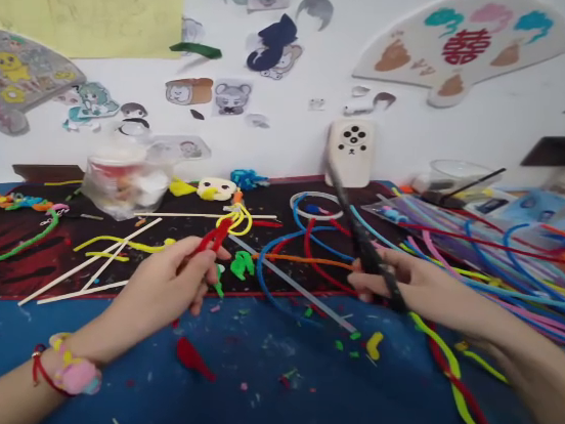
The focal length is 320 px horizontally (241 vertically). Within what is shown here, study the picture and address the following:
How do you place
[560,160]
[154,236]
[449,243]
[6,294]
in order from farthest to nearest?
1. [560,160]
2. [449,243]
3. [154,236]
4. [6,294]

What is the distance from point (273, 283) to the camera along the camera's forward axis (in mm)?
440

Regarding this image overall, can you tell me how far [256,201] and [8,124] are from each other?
0.486m

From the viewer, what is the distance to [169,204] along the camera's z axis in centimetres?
54.5

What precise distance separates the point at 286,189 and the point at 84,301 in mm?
419

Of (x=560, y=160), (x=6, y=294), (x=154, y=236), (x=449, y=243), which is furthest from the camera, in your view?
(x=560, y=160)

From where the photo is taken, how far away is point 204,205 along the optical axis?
552 millimetres

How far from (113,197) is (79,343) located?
0.981 ft

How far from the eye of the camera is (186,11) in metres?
0.396

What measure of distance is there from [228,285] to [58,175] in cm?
44.7

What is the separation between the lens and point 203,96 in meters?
0.512

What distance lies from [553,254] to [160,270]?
591 mm

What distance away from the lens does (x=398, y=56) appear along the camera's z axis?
0.556 m

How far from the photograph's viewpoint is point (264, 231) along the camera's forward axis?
0.528 m

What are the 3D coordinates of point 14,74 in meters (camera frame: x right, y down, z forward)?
(-0.411, -0.279, 0.373)

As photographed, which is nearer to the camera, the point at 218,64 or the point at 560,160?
the point at 218,64

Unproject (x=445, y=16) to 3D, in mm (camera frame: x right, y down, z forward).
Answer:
(243, -393, 526)

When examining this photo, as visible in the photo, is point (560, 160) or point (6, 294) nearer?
point (6, 294)

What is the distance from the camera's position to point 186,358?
0.336 m

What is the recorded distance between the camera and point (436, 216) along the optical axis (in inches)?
23.76

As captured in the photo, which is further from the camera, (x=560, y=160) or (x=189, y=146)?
(x=560, y=160)

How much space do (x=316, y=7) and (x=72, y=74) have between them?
1.309ft

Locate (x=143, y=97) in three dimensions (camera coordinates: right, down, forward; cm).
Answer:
(-22.8, -25.5, 48.3)
